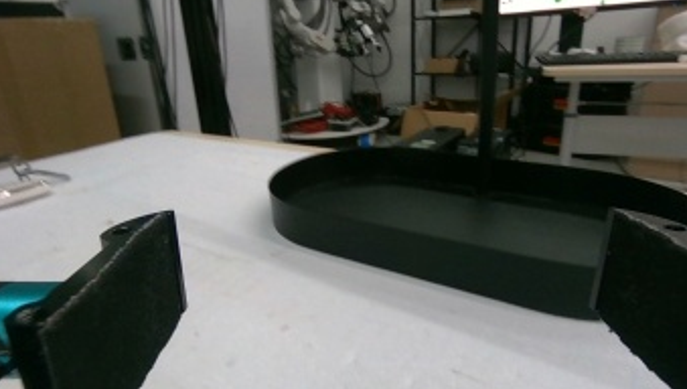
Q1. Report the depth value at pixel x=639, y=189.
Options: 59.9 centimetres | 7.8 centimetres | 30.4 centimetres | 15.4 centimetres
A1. 30.4 centimetres

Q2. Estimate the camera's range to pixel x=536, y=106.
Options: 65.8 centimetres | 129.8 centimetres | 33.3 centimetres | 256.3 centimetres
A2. 256.3 centimetres

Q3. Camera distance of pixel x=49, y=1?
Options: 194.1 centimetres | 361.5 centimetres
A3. 194.1 centimetres

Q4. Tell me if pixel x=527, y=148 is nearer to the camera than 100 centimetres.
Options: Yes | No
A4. No

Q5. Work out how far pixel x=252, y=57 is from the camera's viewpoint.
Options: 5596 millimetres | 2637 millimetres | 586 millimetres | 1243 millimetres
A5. 2637 millimetres

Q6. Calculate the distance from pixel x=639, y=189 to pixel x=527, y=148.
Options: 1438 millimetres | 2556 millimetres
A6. 2556 millimetres

